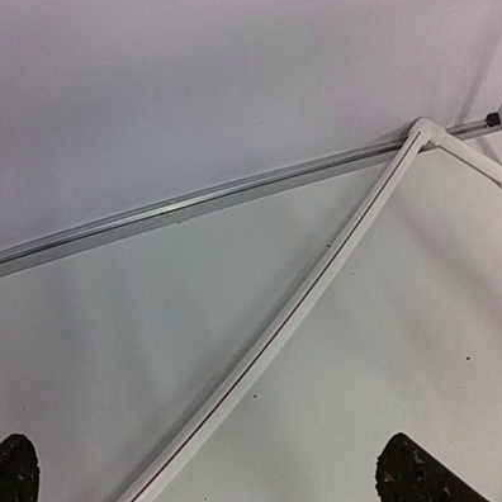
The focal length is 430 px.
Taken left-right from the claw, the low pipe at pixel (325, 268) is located 13.1 cm to the right.
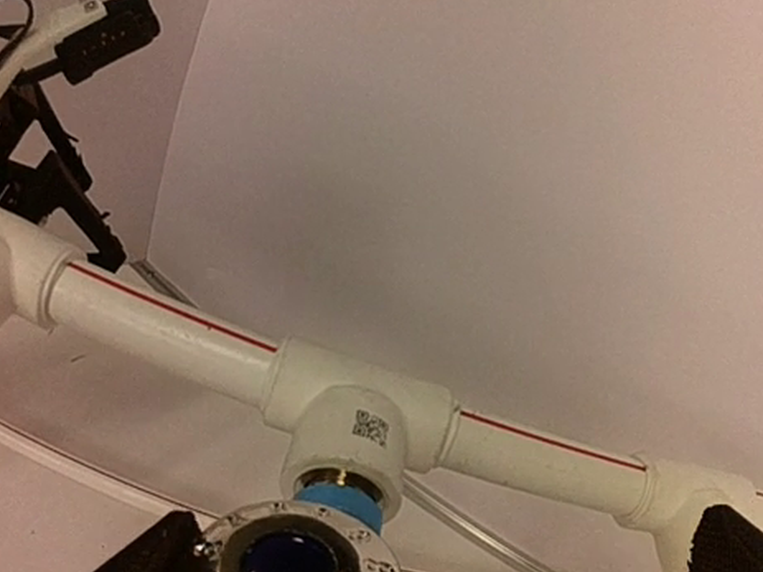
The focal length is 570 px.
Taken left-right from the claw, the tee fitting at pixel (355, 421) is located 3.3 cm to the left.
